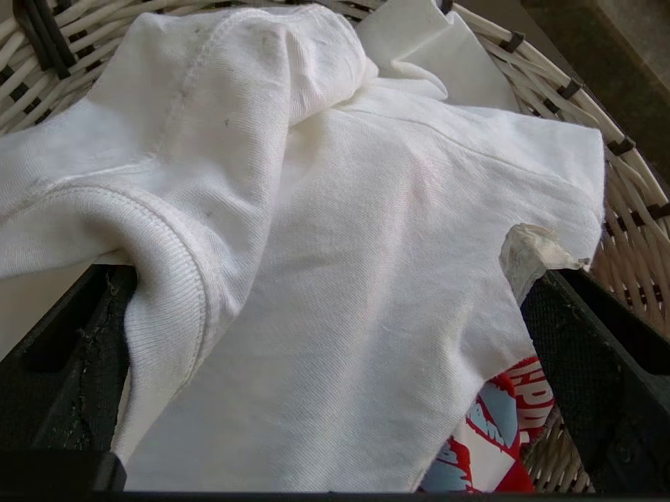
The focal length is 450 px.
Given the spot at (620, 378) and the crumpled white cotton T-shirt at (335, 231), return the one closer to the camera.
the spot at (620, 378)
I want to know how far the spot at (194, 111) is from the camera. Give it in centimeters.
14.2 centimeters
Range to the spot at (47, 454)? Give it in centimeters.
5.8 centimeters
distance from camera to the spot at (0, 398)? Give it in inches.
2.5 inches
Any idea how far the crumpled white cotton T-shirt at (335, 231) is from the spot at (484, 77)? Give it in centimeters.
16.2 centimeters
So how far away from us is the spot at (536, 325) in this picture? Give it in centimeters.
10.3 centimeters
